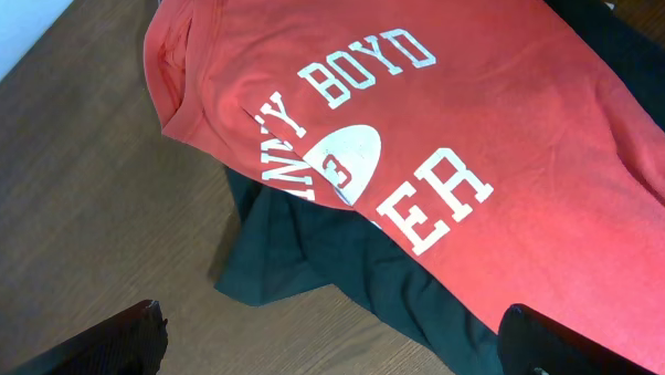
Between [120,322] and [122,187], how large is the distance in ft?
0.985

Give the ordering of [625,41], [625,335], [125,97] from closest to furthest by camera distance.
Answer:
[625,335] → [625,41] → [125,97]

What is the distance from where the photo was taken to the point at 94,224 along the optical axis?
33.7 centimetres

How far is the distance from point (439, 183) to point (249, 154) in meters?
0.157

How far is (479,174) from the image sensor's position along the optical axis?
26.7 centimetres

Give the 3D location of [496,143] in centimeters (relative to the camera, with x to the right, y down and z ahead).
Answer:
(12.3, -3.3, 26.8)

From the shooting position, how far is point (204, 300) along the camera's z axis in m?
0.324

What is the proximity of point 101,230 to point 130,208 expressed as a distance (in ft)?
0.122

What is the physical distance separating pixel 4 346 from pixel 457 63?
1.607 feet

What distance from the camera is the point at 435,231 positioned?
0.903 ft

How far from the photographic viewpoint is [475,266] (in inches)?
10.75

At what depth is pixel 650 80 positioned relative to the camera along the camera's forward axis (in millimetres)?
278

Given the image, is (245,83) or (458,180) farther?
(245,83)

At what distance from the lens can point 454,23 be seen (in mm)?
281

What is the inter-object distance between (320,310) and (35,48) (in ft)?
1.220

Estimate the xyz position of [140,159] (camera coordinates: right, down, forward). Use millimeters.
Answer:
(-179, -26, 333)

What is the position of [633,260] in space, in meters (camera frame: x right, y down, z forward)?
(0.215, 0.052, 0.254)

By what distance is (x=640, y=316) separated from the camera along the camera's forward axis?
254mm

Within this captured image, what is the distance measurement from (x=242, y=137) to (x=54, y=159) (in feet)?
0.644

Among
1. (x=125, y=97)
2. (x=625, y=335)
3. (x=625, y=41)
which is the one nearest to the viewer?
(x=625, y=335)

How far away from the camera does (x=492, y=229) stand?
0.267 meters

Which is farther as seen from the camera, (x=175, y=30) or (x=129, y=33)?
(x=129, y=33)
